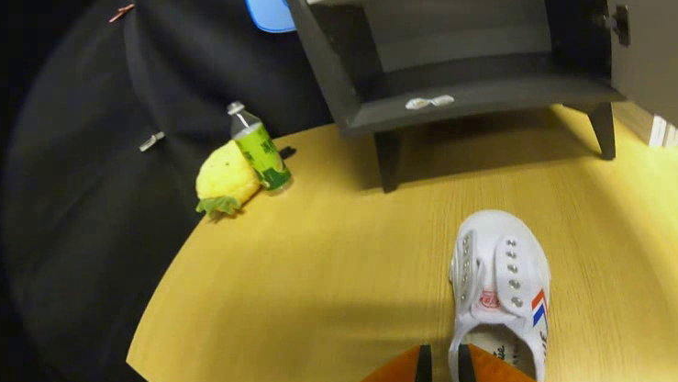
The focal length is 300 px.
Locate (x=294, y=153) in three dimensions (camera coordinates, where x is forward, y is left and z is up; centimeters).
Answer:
(71.6, 10.9, 10.1)

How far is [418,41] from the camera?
515 mm

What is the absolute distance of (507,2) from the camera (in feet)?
1.283

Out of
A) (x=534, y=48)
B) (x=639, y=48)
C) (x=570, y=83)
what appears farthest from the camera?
(x=534, y=48)

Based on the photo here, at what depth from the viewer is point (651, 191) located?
0.701ft

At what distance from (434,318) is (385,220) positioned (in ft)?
0.545

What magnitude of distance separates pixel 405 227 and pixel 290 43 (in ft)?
2.164

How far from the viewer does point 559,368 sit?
0.143 meters

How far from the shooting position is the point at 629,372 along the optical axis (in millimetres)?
102

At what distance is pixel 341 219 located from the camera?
1.377 ft

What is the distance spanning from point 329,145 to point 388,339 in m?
0.510

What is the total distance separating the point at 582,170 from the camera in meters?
0.295

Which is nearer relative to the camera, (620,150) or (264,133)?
(620,150)

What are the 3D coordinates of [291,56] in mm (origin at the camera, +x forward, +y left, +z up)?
(740, 159, 411)

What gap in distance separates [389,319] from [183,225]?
91.3 cm

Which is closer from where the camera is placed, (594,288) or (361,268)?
(594,288)

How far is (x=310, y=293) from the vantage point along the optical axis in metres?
0.333
